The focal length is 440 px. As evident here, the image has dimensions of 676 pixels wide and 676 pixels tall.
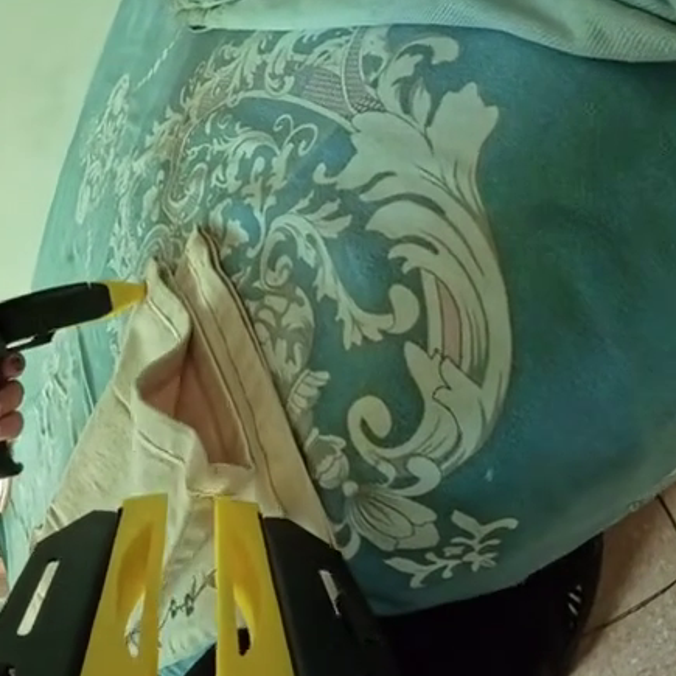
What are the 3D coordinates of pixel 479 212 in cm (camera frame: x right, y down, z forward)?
(4.7, -4.3, 14.8)

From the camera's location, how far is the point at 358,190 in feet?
0.62

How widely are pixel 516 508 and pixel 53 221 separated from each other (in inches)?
40.75

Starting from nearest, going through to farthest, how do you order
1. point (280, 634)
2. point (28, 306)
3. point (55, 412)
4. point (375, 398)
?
point (280, 634) < point (375, 398) < point (28, 306) < point (55, 412)

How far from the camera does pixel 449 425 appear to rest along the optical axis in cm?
15.2

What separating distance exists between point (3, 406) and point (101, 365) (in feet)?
0.70

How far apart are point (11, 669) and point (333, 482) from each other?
138 millimetres

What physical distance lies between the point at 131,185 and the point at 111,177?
0.12 m

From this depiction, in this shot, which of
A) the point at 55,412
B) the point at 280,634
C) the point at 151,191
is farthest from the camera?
the point at 55,412

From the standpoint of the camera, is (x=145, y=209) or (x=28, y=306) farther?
(x=145, y=209)

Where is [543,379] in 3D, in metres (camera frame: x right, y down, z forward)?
(0.066, 0.008, 0.141)

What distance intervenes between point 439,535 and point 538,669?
0.836ft

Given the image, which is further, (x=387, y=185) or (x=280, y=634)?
(x=387, y=185)

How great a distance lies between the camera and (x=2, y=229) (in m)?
0.88

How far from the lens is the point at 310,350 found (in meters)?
0.19

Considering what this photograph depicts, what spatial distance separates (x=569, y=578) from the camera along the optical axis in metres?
0.49

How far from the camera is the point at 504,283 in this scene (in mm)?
142

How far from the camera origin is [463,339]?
0.490 feet

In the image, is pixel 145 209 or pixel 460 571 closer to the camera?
pixel 460 571

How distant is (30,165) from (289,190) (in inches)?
37.70

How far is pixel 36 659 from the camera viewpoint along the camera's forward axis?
0.04 metres

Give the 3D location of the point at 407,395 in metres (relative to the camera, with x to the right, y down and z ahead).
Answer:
(0.025, 0.019, 0.158)

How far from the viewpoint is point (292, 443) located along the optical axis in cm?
18.2
